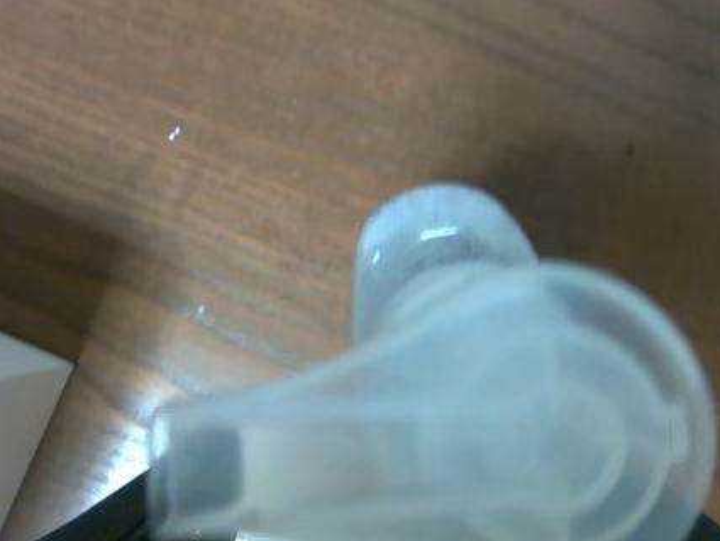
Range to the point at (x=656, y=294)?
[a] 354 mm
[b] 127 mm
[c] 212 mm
[c] 212 mm
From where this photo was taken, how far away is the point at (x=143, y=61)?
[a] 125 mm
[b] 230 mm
[b] 230 mm
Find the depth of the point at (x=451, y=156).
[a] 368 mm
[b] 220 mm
[b] 220 mm
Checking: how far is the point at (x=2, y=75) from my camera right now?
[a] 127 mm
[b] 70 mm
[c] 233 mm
[c] 233 mm
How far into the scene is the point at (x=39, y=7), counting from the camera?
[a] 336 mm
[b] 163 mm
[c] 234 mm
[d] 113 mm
[c] 234 mm
